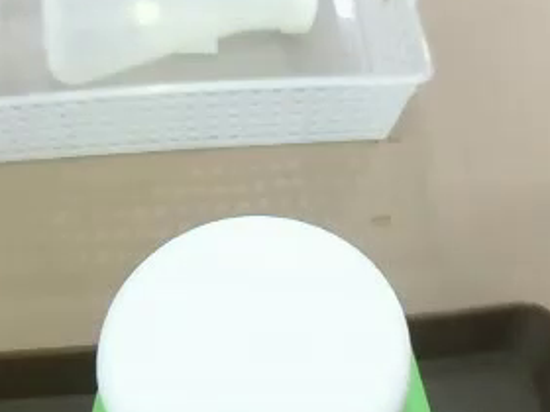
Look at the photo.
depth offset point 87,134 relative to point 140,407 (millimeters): 298
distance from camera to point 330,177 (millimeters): 427
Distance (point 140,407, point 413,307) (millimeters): 304
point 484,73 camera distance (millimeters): 473
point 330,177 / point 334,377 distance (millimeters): 326
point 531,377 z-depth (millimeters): 367
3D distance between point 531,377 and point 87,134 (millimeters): 285
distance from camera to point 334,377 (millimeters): 105
